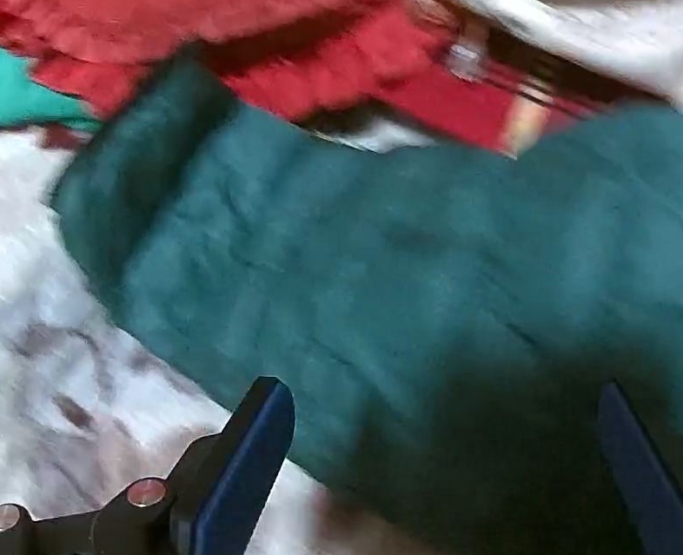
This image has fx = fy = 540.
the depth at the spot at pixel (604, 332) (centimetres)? roughly 14.6 cm
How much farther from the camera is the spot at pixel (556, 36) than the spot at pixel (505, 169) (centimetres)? roughly 6.8 cm
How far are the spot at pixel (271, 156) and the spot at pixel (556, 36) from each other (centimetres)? roughly 17.2 cm
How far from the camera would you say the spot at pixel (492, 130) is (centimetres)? roughly 32.2 cm
